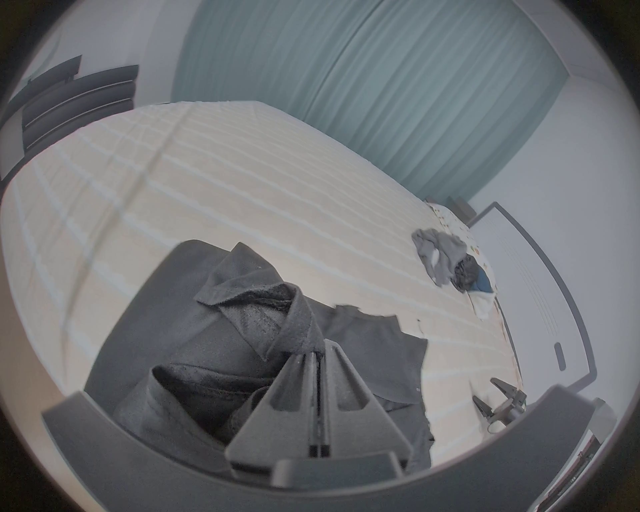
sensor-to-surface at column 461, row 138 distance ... 99.0 cm
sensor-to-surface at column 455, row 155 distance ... 110.8 cm
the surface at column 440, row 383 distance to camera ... 24.3 cm
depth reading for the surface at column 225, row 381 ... 10.5 cm
